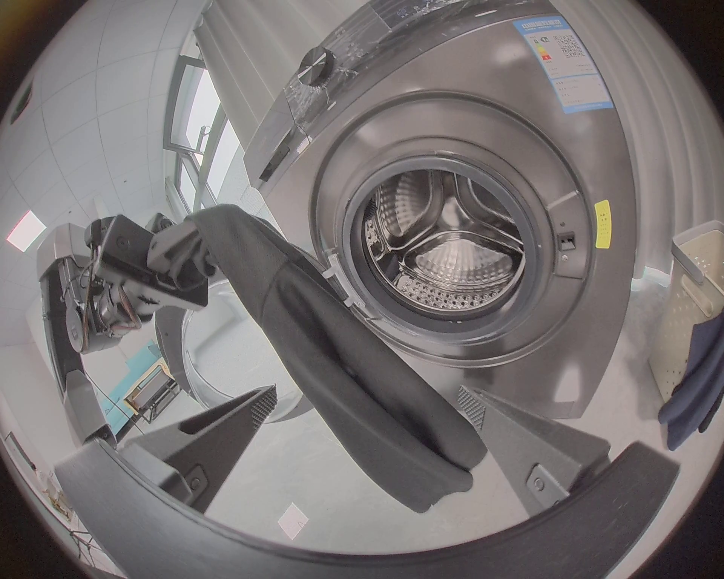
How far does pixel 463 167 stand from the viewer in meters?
0.18

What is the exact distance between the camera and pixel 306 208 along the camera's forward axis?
34.3cm

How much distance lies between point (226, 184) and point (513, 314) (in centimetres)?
254.6

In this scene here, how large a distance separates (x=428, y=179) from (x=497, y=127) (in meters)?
0.33

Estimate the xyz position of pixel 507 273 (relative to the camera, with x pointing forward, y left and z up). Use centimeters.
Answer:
(46.5, -39.8, 4.2)

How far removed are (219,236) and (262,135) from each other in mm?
333

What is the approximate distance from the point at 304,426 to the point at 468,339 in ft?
2.33

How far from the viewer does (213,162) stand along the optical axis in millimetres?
1610

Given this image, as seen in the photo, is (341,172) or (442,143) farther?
(341,172)

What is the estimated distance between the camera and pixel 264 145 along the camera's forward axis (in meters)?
0.29

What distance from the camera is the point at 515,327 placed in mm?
253

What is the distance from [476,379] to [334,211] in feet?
1.43

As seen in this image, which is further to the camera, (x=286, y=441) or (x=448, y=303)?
(x=286, y=441)

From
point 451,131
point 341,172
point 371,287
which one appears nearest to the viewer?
point 451,131

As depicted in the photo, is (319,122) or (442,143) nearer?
(442,143)

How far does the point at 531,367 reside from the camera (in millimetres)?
262

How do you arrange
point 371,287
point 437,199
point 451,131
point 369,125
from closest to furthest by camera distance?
point 451,131, point 369,125, point 371,287, point 437,199

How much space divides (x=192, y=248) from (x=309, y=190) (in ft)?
0.84

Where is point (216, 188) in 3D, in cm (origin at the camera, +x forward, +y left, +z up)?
(185.4, 175.8, 120.1)

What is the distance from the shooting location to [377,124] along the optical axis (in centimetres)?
20.0

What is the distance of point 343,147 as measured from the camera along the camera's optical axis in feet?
0.79

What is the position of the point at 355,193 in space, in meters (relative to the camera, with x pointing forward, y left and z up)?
(0.276, 0.012, 0.142)

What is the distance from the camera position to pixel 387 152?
0.22 m
